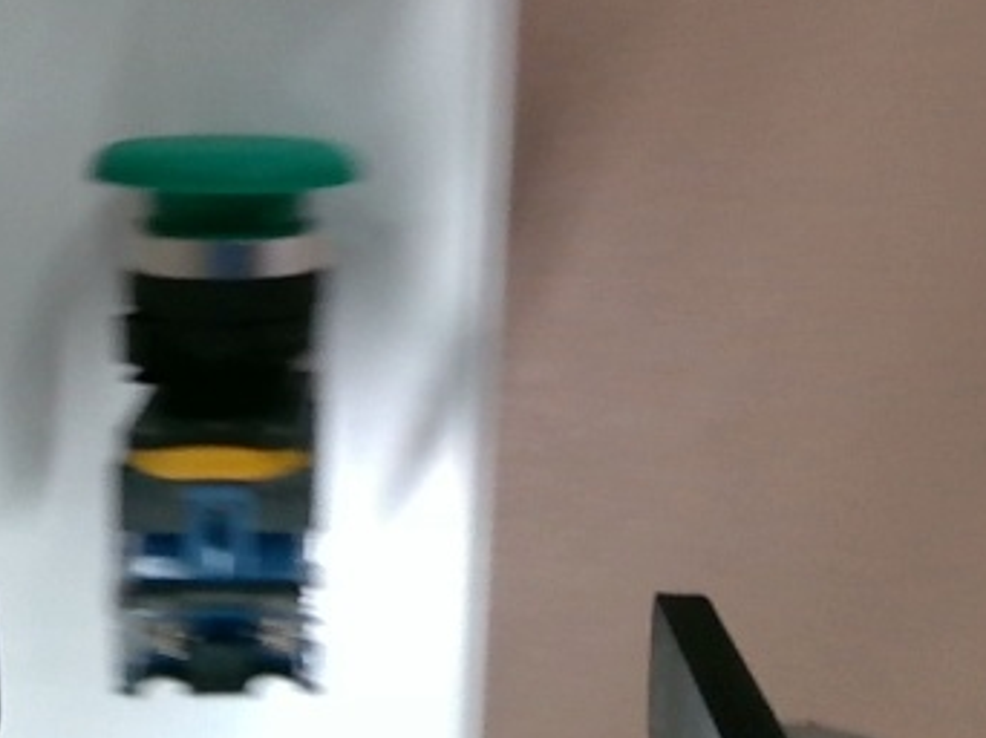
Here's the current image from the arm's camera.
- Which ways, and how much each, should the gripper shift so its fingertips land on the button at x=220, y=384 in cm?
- 1.6 cm to the left / 3.6 cm up / 0.0 cm back.
